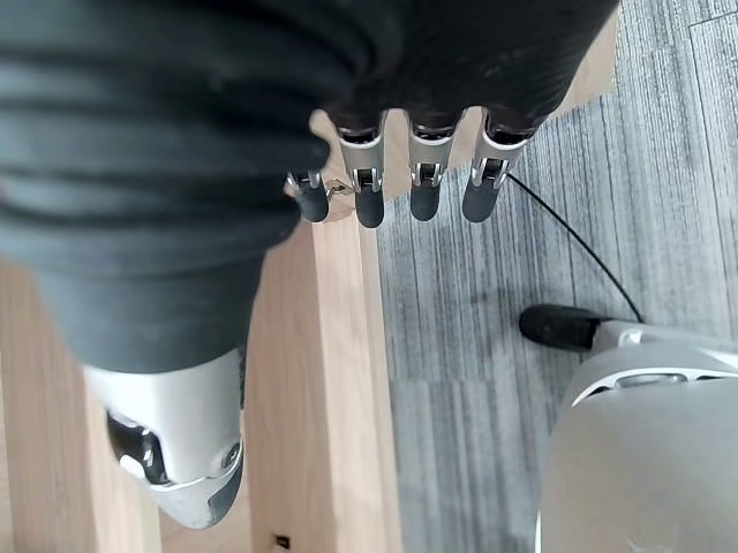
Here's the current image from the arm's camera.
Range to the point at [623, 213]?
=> 544mm.
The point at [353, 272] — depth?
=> 697mm.
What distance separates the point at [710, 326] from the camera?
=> 493mm.
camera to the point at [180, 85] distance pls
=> 39mm.
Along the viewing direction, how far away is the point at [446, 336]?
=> 674mm.
